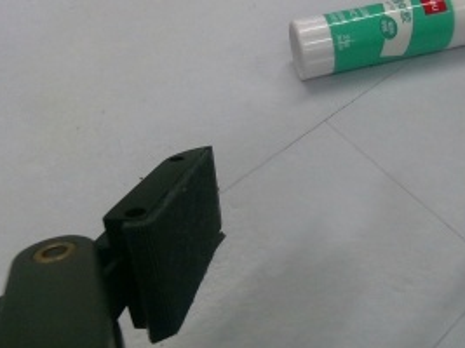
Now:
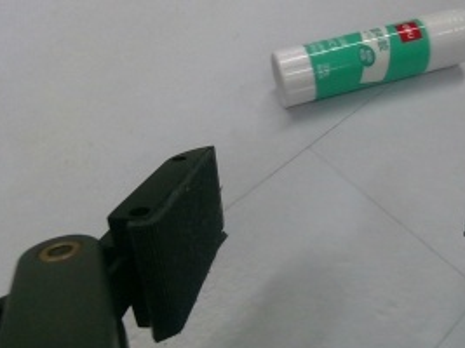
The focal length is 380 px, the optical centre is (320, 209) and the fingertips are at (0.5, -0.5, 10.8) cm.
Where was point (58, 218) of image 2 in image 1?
[69, 184]
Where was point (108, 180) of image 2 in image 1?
[121, 147]
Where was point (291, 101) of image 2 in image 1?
[309, 74]
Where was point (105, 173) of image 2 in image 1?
[117, 140]
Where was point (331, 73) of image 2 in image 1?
[351, 44]
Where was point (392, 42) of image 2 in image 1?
[415, 14]
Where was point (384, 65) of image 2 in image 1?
[405, 38]
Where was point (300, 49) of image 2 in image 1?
[320, 18]
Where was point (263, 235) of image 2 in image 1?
[277, 208]
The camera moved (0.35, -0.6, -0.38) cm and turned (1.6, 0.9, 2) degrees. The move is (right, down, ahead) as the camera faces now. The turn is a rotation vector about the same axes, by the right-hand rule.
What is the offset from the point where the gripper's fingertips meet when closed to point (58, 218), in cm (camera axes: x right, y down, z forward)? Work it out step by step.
Same point in image 1: (69, 184)
Lens distortion: small
Without the rotation = (69, 184) rotated by (-1.6, -0.9, -2) degrees = (60, 203)
Shift in y = 203 - 218 = -15 px
Pixels from centre = 203 - 209 = -6 px
Depth = (focal length · move down - pixels from centre · move ahead) / shift = (380 · (-0.6) - (-6) · (-0.38)) / (-15) = (-228 - 2.28) / (-15) = -230.28 / (-15) = 15.4 cm
Right of the camera ≈ -10.8 cm
Down from the camera ≈ 0.4 cm
Offset = (right, down, depth) - fingertips = (-10.8, 0.4, 15.4) - (0.5, -0.5, 10.8) = (-11.3, 0.9, 4.6) cm
Between the fingers? no
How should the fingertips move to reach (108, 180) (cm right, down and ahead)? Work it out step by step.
Same point in image 1: (121, 147)
Lens distortion: small
Without the rotation = (121, 147) rotated by (-1.6, -0.9, -2) degrees = (112, 164)
Shift in y = 164 - 180 = -16 px
Pixels from centre = 164 - 209 = -45 px
Depth = (focal length · move down - pixels from centre · move ahead) / shift = (380 · (-0.6) - (-45) · (-0.38)) / (-16) = (-228 - 17.1) / (-16) = -245.1 / (-16) = 15.3 cm
Right of the camera = (x - centre x) · depth / focal length = (108 - 320) · 15.3 / 380 = -8.5 cm
Down from the camera = (y - centre y) · depth / focal length = (180 - 209) · 15.3 / 380 = -1.2 cm
Offset = (right, down, depth) - fingertips = (-8.5, -1.2, 15.3) - (0.5, -0.5, 10.8) = (-9.0, -0.7, 4.5) cm
Between the fingers? no
